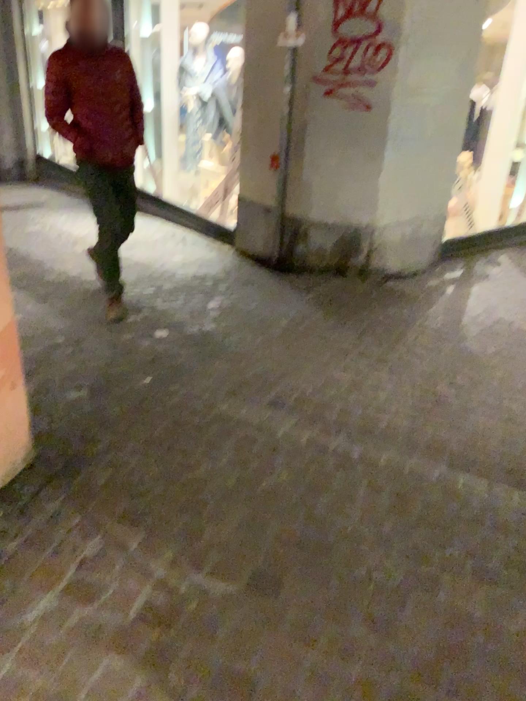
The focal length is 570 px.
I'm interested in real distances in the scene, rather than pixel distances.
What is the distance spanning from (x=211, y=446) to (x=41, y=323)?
1.72 meters

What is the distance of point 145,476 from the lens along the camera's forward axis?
6.77ft

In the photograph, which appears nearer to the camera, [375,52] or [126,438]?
[126,438]

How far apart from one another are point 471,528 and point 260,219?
3.52 meters

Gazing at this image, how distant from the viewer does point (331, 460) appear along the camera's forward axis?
228 cm

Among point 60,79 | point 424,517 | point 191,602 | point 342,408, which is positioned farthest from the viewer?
point 60,79

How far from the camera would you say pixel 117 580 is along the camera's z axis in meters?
1.61

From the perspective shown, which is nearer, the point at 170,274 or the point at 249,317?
the point at 249,317

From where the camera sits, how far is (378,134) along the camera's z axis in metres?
4.16

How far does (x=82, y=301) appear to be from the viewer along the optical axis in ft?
12.7

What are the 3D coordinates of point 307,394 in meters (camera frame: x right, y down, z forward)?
(0.22, 0.25, 2.78)

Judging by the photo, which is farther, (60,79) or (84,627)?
(60,79)

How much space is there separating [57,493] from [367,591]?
1058 mm

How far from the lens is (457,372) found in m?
3.17

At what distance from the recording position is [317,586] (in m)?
1.67

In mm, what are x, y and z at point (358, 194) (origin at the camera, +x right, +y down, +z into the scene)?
(745, -1141, 4398)

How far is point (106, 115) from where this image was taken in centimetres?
340

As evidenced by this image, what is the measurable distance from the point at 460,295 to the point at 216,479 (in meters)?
3.03

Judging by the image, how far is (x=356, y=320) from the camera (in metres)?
3.76

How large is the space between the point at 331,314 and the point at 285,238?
49.5 inches

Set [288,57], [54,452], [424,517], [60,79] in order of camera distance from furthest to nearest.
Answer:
[288,57], [60,79], [54,452], [424,517]

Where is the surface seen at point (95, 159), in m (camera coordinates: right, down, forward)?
(-1.00, -1.11, 3.46)

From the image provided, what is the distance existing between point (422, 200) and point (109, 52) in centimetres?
264
